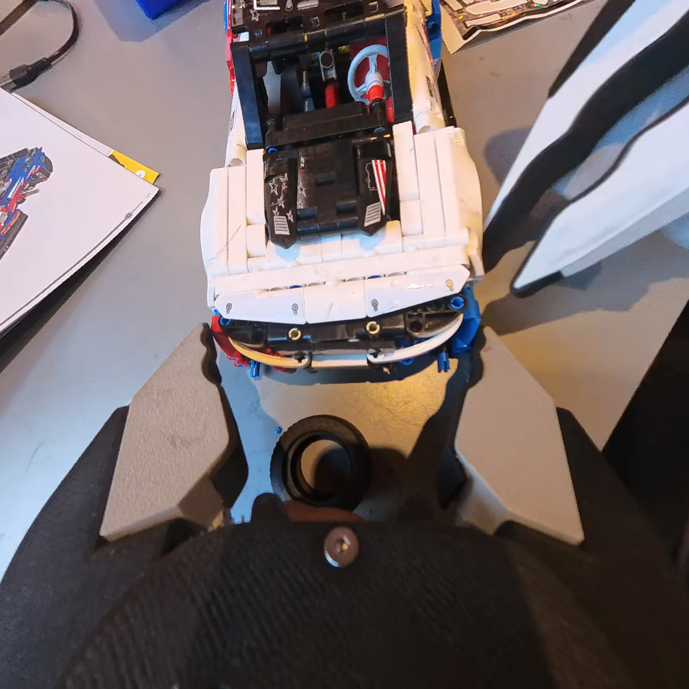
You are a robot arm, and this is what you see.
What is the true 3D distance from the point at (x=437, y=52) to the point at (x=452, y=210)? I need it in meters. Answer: 0.125 meters.
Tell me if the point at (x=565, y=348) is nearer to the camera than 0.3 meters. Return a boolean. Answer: True
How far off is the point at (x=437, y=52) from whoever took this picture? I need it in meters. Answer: 0.162 meters.
